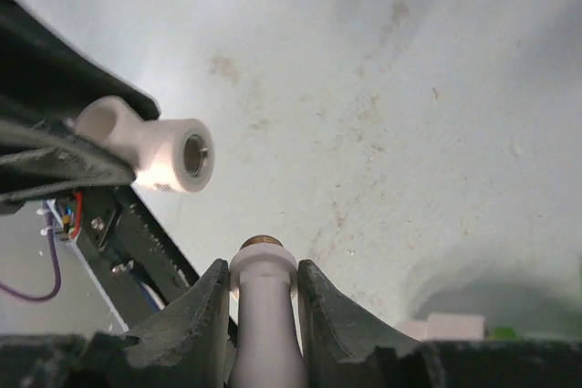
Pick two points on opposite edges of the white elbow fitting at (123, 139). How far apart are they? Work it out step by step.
True size ≈ 7.0 cm
Edges: (74, 125), (213, 166)
Size in the image = √((213 - 74)² + (166 - 125)²) = 145 px
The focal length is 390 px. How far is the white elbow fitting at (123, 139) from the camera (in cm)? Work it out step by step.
Depth = focal length × true size / size in the image = 390 × 7.0 / 145 = 18.8 cm
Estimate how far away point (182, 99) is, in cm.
35.7
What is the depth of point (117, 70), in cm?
40.9
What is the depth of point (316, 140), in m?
0.282
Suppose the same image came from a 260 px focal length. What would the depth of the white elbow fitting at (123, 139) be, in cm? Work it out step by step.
Depth = focal length × true size / size in the image = 260 × 7.0 / 145 = 12.6 cm
